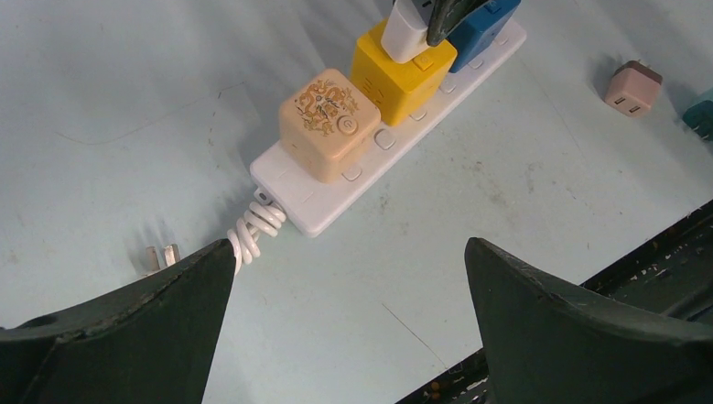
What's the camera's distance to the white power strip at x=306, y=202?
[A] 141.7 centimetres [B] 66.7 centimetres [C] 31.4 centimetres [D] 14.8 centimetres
C
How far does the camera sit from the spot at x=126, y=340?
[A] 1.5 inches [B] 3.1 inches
B
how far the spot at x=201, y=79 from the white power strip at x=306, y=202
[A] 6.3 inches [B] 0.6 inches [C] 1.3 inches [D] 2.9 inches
A
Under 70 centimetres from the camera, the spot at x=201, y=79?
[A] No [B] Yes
B
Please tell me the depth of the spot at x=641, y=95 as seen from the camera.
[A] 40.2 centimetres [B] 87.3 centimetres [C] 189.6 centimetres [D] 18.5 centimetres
A
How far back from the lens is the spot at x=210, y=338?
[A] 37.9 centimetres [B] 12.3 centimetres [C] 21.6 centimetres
B
